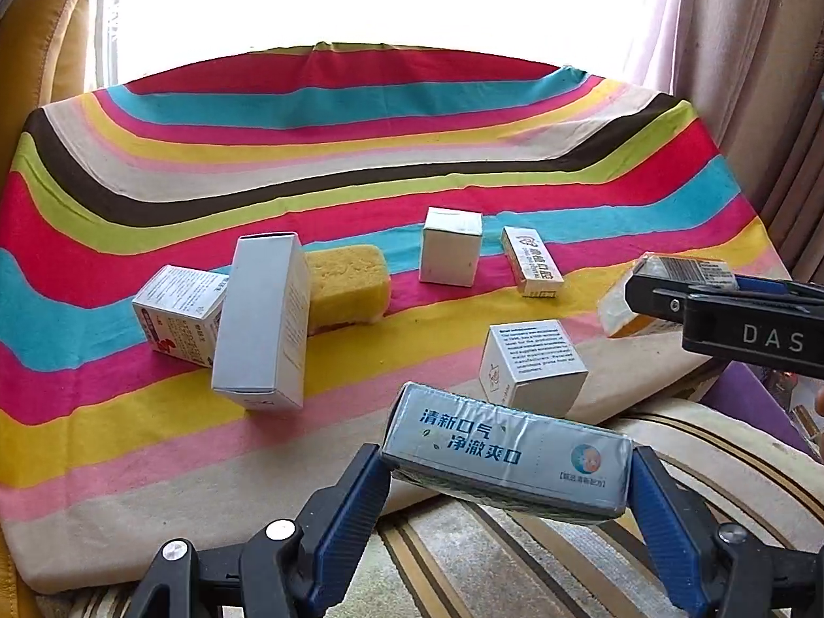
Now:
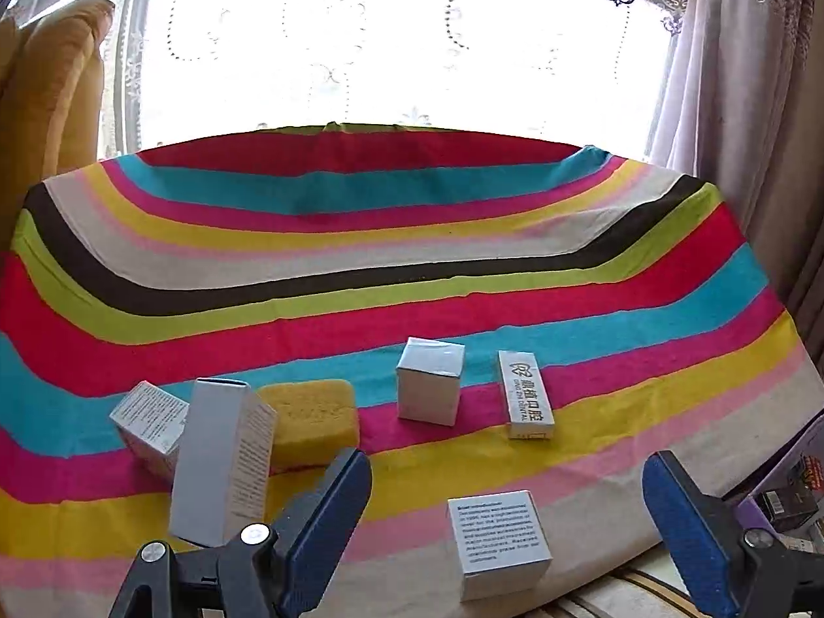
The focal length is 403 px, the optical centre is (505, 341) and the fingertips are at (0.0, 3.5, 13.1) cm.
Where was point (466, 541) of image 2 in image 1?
[513, 356]
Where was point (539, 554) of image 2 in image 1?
[577, 367]
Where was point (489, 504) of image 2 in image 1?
[525, 328]
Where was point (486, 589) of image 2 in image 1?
[532, 405]
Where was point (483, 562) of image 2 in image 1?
[531, 372]
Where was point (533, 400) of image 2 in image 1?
[542, 264]
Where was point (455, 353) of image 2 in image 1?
[473, 219]
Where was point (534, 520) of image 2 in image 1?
[567, 341]
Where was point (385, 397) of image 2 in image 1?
[403, 267]
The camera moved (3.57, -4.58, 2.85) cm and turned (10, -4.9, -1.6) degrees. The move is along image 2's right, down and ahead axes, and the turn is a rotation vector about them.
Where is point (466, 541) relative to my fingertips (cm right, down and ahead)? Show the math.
Same point in image 1: (513, 356)
Lens distortion: too large to triangulate
Depth ≈ 15.8 cm
Right of the camera ≈ -1.7 cm
Down from the camera ≈ 8.6 cm
From the fingertips = (right, down, depth) - fingertips = (-1.7, 8.6, 15.8) - (0.0, 3.5, 13.1) = (-1.7, 5.1, 2.7) cm
Between the fingers? no
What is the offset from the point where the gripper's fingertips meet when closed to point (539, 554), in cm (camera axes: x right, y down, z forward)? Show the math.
Same point in image 1: (577, 367)
Lens distortion: too large to triangulate
Depth ≈ 15.8 cm
Right of the camera ≈ 1.5 cm
Down from the camera ≈ 9.3 cm
From the fingertips = (right, down, depth) - fingertips = (1.5, 9.3, 15.8) - (0.0, 3.5, 13.1) = (1.5, 5.8, 2.7) cm
Between the fingers? no
